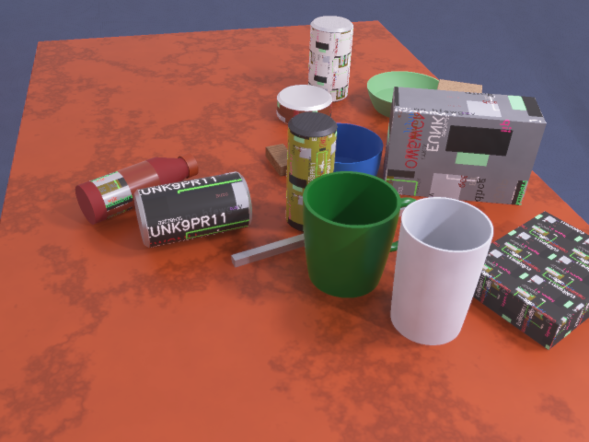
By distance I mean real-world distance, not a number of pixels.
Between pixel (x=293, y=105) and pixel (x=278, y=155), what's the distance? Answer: 11.5 cm
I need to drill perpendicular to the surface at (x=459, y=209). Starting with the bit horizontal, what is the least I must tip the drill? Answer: 1°
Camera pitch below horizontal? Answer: 37°
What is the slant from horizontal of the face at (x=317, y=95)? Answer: 0°
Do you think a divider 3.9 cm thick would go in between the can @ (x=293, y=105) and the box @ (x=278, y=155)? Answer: Yes
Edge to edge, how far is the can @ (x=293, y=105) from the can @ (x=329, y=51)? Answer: 1.1 cm
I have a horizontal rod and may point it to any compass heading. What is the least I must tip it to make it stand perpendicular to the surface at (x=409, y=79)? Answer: 20°
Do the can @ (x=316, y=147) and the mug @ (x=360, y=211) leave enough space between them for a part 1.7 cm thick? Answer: Yes
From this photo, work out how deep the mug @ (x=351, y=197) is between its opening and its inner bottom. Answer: 9.4 cm
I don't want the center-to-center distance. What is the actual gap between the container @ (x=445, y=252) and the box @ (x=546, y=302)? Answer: 2.5 cm
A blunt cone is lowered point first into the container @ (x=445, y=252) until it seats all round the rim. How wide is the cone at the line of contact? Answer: 7.7 cm
